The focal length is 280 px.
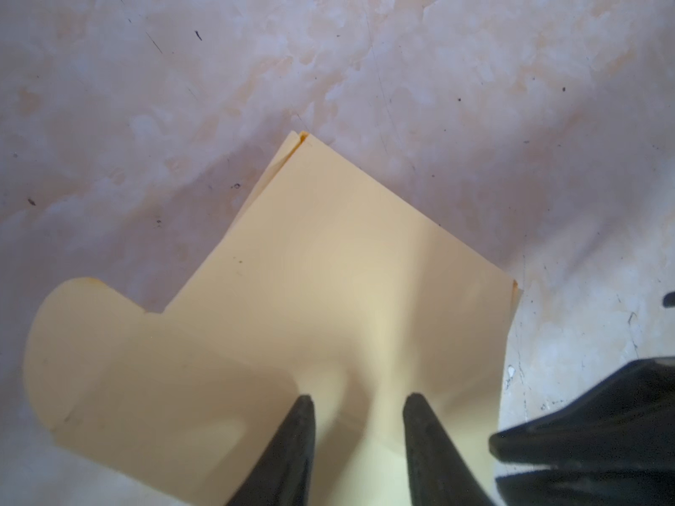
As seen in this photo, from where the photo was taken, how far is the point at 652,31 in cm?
26.9

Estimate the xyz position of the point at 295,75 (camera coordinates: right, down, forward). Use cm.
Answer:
(-2.7, -11.3, 19.6)

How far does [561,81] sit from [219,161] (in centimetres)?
29.2

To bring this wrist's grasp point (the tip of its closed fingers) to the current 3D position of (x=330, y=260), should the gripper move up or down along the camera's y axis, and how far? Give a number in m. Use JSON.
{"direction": "up", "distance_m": 0.047}

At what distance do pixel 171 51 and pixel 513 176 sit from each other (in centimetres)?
25.2

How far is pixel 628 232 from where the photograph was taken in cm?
23.0

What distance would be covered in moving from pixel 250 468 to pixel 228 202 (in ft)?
0.433

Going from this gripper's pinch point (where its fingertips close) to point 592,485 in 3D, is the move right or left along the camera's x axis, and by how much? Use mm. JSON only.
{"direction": "right", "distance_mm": 64}

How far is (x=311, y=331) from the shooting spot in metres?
0.108

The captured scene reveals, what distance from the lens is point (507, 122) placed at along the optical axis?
0.222m

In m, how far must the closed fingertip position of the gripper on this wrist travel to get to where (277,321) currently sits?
0.040

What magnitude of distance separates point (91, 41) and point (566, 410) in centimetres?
29.5

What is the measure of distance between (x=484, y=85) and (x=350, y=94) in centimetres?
11.4

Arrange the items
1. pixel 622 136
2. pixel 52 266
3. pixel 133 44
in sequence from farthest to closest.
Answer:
pixel 622 136 > pixel 133 44 > pixel 52 266

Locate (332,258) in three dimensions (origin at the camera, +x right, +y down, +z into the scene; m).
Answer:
(-0.001, 0.002, 0.121)

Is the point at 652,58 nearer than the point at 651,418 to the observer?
No

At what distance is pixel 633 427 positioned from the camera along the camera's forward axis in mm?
74

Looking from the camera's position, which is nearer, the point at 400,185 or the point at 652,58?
the point at 400,185

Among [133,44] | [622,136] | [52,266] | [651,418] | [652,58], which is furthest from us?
[652,58]

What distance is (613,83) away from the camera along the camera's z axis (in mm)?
249

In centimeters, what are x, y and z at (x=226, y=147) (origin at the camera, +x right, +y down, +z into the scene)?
(-6.8, -6.1, 18.2)

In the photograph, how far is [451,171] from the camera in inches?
8.16

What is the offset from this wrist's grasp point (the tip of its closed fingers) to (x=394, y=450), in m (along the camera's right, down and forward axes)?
(0.014, 0.016, 0.007)

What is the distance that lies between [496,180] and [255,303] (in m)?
0.200

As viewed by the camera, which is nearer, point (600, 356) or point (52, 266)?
point (52, 266)

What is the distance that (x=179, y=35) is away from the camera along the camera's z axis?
186mm

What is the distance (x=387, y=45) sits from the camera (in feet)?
0.692
